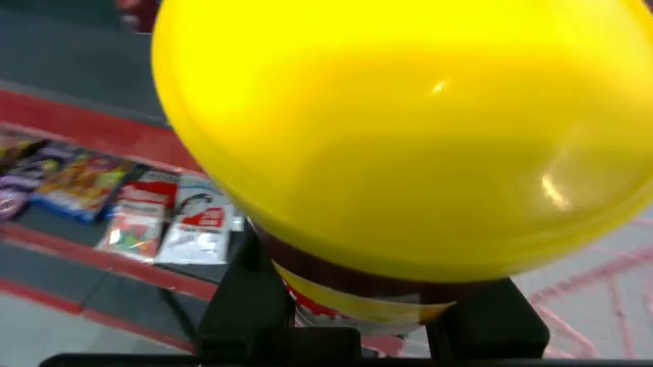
Depth order question: does pixel (171, 309) come after pixel (48, 214) going away from the camera? True or false?
True
If you measured straight from pixel (48, 214) to pixel (19, 156) with a ruler, what would you get in cm? Reply in plain English.
They're about 20.9 cm apart.
Let me know the depth of pixel (19, 156). Answer in cm. Reply in plain English.
Around 81.1 cm.
Report the depth value at pixel (30, 79). Answer in cm. Reply in plain English.
Around 36.2 cm.
Verify: pixel (20, 83) has smaller depth from the camera than pixel (157, 177). True or false?
True
Where along the depth axis is pixel (108, 253), counting from the camera in cm? Reply in plain English.
Maybe 68.5 cm.
In three-dimensional space, how far apart are pixel (171, 309) and pixel (20, 83) in cm? Reply in plain English.
About 82.5 cm, straight-line.
